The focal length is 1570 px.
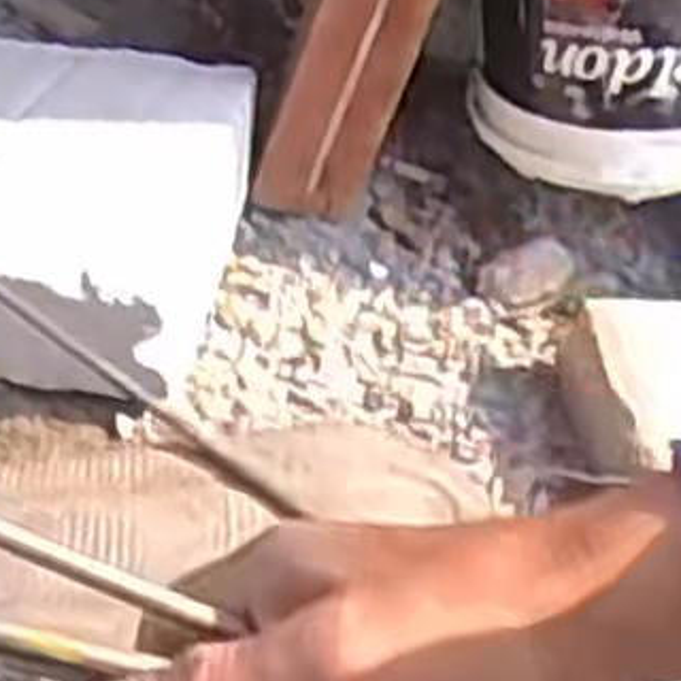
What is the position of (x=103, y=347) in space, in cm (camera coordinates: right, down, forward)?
(-10.4, 0.3, 68.4)

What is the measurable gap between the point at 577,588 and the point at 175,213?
45.1 centimetres

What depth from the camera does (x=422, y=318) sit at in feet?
2.732

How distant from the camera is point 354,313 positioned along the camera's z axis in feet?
2.694

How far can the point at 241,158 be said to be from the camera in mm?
784

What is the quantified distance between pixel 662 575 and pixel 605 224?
539mm

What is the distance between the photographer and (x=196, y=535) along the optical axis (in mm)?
628

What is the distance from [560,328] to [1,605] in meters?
0.350

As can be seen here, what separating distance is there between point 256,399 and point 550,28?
232 millimetres

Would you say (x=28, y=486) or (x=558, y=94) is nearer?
(x=28, y=486)

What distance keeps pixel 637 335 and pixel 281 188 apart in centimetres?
22.9

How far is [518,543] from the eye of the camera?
0.387 meters

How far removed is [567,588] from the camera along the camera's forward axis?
0.372 metres

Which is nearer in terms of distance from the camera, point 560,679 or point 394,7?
point 560,679

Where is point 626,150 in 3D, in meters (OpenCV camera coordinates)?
(0.144, -0.097, 0.810)

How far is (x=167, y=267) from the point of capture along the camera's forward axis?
0.791 metres

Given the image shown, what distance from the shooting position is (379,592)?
1.220 ft

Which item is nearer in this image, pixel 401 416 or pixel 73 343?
pixel 73 343

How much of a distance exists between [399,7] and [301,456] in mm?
245

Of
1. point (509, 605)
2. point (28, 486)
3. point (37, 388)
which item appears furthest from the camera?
point (37, 388)

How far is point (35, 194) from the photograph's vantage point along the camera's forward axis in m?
0.757

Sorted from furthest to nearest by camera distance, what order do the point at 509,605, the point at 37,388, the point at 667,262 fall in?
the point at 667,262 > the point at 37,388 > the point at 509,605

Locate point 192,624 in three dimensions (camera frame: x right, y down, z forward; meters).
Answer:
(-0.037, 0.071, 0.398)
